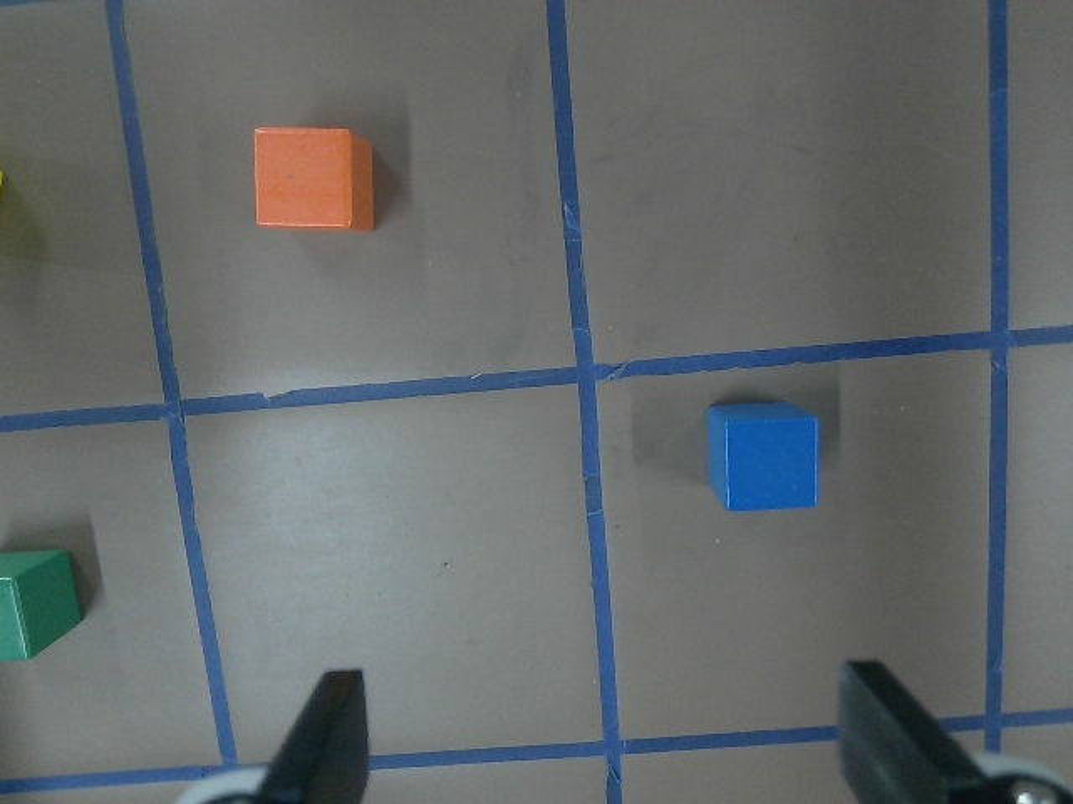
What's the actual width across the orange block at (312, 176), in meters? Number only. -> 0.064
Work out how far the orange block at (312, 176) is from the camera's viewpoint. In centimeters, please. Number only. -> 39.3
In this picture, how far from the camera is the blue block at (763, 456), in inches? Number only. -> 16.1
